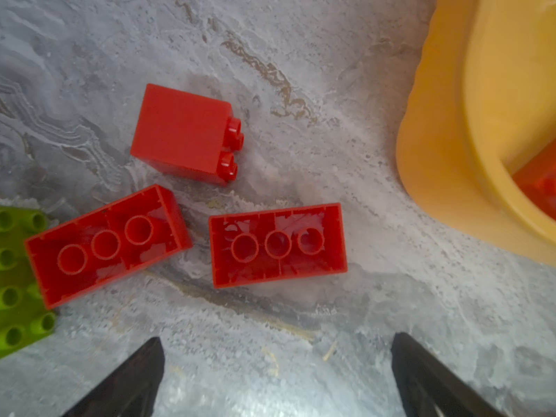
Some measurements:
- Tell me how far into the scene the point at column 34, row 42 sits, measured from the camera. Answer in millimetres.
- 135 mm
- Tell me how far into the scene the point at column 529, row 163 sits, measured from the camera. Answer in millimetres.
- 139 mm
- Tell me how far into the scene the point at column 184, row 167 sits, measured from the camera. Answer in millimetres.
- 105 mm
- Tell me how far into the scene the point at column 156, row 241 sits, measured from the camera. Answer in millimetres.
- 112 mm
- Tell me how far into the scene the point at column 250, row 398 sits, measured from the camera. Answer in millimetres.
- 125 mm
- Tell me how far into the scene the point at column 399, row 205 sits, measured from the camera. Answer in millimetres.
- 138 mm
